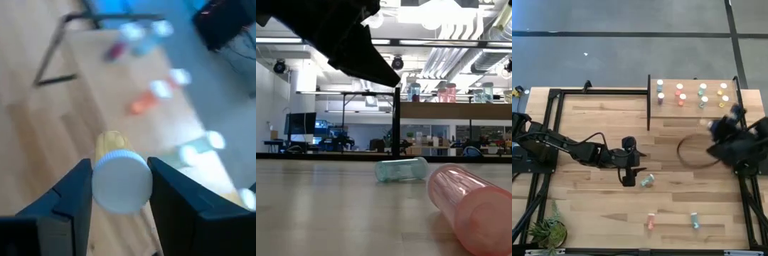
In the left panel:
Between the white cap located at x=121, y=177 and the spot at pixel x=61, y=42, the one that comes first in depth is the white cap located at x=121, y=177.
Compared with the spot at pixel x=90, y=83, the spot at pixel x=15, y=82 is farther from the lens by 8.7 cm.
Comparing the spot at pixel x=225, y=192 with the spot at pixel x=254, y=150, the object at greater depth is the spot at pixel x=254, y=150.
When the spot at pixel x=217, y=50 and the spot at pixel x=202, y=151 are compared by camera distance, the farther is the spot at pixel x=217, y=50.
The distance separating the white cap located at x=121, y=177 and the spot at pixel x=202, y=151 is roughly 27.9 cm.
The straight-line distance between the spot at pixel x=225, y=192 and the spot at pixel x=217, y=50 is 281.7 cm.
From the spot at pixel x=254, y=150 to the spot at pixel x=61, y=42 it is 263.4 cm.
